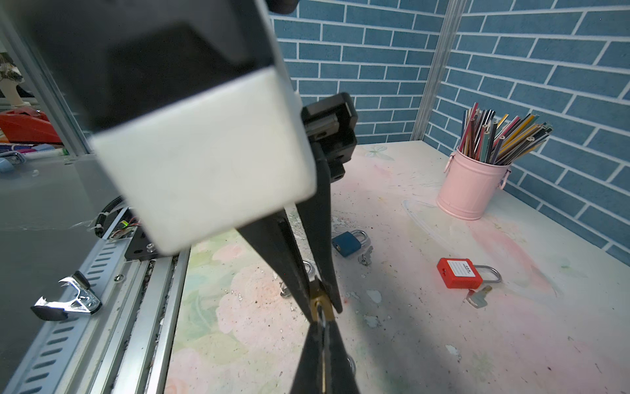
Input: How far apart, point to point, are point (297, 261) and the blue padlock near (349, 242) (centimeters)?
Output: 25 cm.
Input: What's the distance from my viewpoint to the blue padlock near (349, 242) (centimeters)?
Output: 37 cm.
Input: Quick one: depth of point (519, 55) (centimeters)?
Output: 52 cm.
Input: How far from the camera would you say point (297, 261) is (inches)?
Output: 5 in.
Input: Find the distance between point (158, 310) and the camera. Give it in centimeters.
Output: 28 cm.
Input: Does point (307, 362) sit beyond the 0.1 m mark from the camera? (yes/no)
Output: No.
